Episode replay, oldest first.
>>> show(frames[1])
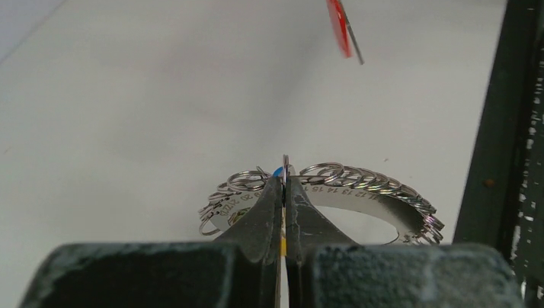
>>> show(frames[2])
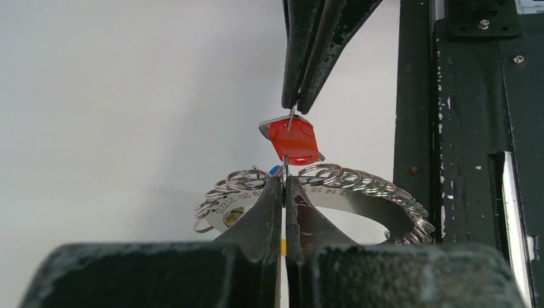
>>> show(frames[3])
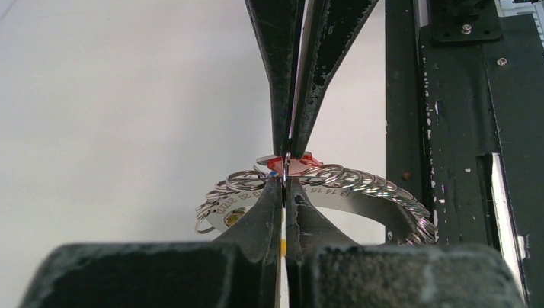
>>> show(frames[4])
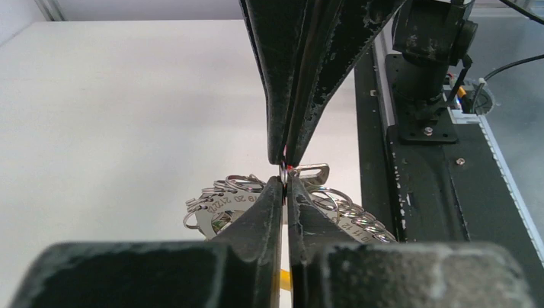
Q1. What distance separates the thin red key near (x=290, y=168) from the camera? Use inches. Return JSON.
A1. {"value_in": 5.7}

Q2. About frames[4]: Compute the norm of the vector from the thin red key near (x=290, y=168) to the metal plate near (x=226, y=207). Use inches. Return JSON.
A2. {"value_in": 1.8}

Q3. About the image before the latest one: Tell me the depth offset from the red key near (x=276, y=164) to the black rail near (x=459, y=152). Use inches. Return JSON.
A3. {"value_in": 5.5}

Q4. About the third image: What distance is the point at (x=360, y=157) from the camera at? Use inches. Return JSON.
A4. {"value_in": 12.6}

